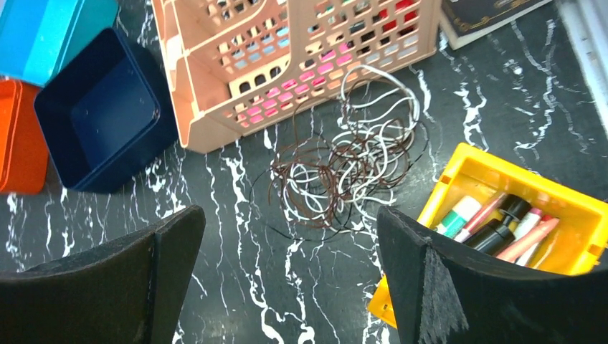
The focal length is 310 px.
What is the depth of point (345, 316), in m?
0.345
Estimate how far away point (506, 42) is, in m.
0.330
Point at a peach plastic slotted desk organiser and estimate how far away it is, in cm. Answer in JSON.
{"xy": [260, 54], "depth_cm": 39.3}
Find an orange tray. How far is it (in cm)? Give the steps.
Position in the image: (24, 153)
Opposite edges: (24, 83), (24, 193)
Size in pixels = 193 - 83 = 110 px
Actual size ~ 17.7 cm
Depth = focal length * actual size / size in pixels = 310 * 17.7 / 110 = 49.9 cm
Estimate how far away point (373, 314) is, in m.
0.336
